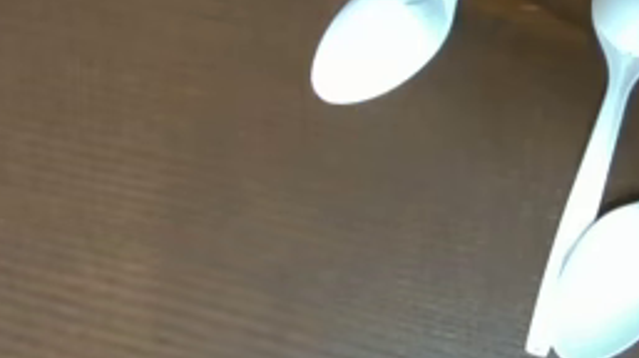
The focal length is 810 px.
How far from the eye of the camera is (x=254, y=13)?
1.039 feet

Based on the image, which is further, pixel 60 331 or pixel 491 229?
pixel 60 331

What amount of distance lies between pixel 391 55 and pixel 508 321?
105 mm

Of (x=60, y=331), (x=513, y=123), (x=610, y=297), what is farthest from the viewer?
(x=60, y=331)

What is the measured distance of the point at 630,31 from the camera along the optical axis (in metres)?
0.270

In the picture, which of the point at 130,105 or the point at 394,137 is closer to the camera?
the point at 394,137

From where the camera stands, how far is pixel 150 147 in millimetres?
326

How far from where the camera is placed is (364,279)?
11.77 inches

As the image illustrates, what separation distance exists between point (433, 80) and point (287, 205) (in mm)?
71

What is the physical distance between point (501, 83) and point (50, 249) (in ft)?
0.604

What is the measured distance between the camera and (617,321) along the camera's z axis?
262 millimetres

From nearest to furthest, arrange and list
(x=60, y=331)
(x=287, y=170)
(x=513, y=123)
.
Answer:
(x=513, y=123) → (x=287, y=170) → (x=60, y=331)

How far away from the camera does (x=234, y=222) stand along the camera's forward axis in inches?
12.40

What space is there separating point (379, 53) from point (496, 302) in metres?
0.100

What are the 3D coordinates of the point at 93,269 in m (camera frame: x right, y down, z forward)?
(-0.084, 0.035, 0.331)

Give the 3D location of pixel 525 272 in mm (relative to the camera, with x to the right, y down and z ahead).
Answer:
(74, 33, 282)

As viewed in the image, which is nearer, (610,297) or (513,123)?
(610,297)

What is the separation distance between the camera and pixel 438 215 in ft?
0.958

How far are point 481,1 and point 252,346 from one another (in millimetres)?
153

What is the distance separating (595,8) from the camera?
27.6 centimetres

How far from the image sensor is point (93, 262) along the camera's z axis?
0.331 m

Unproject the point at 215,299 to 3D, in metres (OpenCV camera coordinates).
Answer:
(-0.037, 0.045, 0.316)

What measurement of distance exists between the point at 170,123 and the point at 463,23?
11.8 cm
